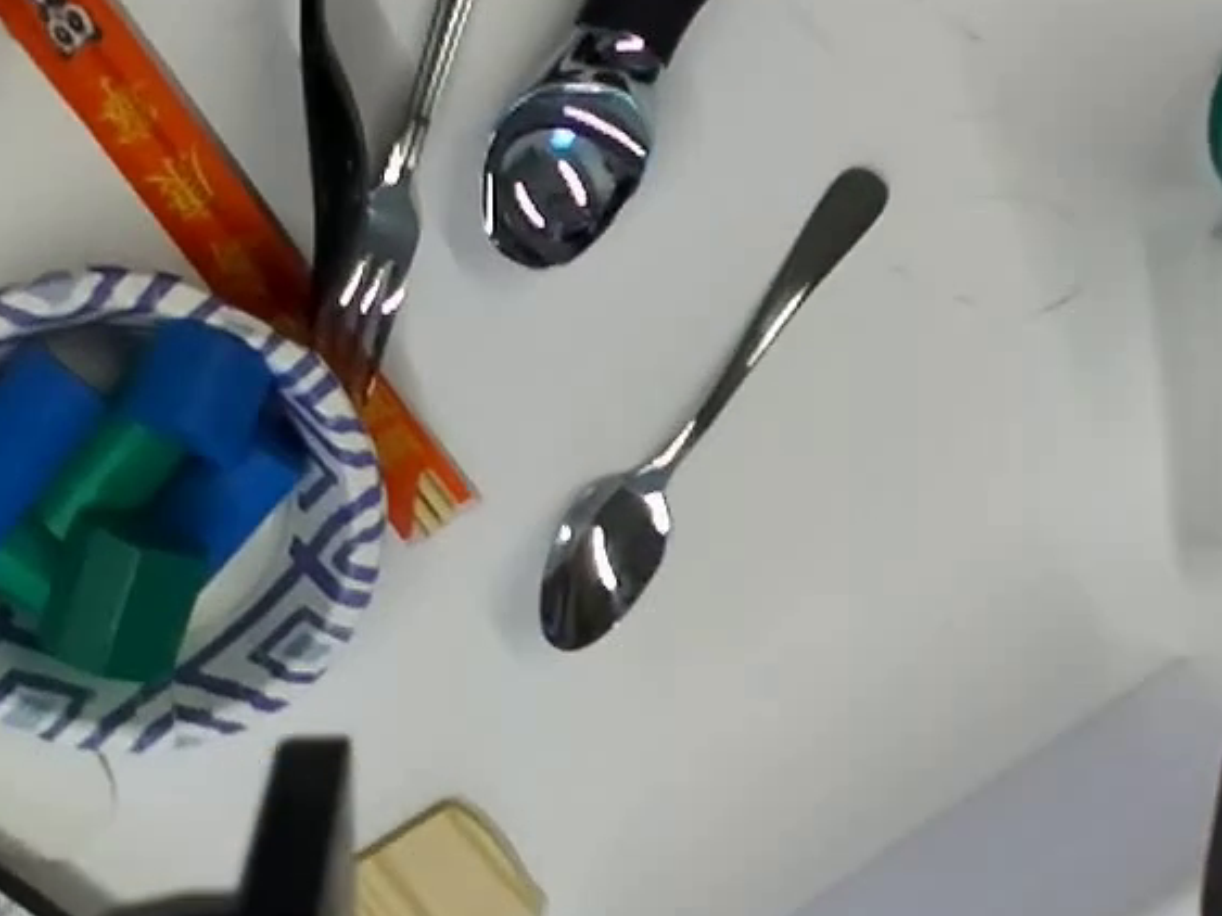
[request] If only the right half of the picture were kept, would the blue-striped white bowl near (278, 641) be cropped out?
[reply] yes
[request] At the same range, which of the blue-striped white bowl near (278, 641) or the green block near (124, 598) would return more points to a depth camera?
[reply] the blue-striped white bowl
[request] After spinning the image half a turn, is the blue-striped white bowl near (278, 641) on the right-hand side?
[reply] yes
